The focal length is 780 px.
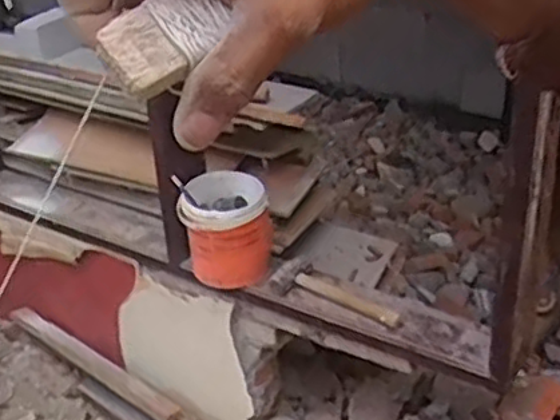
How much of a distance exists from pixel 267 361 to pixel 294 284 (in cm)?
30.2

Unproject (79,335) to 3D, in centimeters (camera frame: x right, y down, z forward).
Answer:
(-56.0, 34.8, 218.5)

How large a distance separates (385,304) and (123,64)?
142.5 cm

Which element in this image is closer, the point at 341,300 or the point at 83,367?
the point at 341,300

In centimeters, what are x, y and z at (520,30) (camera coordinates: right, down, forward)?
(9.7, -7.3, 31.4)

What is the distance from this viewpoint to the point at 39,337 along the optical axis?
2.20 metres

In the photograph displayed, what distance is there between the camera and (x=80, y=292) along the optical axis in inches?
81.48

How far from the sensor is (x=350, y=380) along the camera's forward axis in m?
2.22

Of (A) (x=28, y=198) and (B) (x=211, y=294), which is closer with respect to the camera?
(B) (x=211, y=294)

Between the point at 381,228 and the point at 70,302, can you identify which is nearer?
the point at 70,302

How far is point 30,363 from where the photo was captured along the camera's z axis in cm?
223.1

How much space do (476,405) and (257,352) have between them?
0.56 meters

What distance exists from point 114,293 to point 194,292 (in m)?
0.29

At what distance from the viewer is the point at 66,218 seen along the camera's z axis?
193.4 centimetres

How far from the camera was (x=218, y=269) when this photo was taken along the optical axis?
1.69 metres

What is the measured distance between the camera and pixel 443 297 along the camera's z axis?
97.63 inches

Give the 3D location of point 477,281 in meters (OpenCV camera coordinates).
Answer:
(0.647, 0.232, 2.586)

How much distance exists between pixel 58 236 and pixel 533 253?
1.18 metres

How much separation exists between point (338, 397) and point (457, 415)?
35.2 centimetres

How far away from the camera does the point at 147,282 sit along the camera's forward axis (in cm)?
189.4

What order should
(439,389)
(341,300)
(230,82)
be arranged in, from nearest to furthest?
(230,82) < (341,300) < (439,389)

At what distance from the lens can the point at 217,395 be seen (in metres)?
2.02

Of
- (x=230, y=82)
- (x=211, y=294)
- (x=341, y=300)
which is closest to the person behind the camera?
(x=230, y=82)
